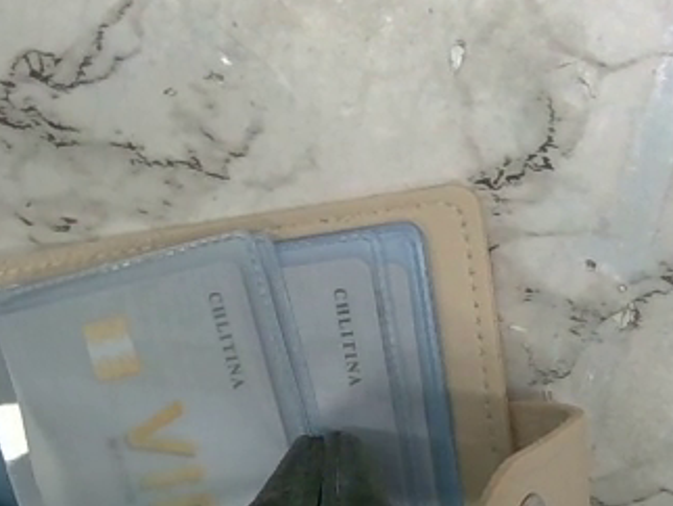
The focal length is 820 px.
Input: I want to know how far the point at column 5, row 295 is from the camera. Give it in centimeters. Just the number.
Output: 16
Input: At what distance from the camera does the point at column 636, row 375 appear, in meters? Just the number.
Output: 0.15
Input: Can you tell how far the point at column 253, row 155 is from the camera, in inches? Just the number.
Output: 6
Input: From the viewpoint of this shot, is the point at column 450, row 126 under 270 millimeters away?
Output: yes
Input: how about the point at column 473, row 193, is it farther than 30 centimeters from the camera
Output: no
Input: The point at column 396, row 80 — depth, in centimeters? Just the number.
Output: 15
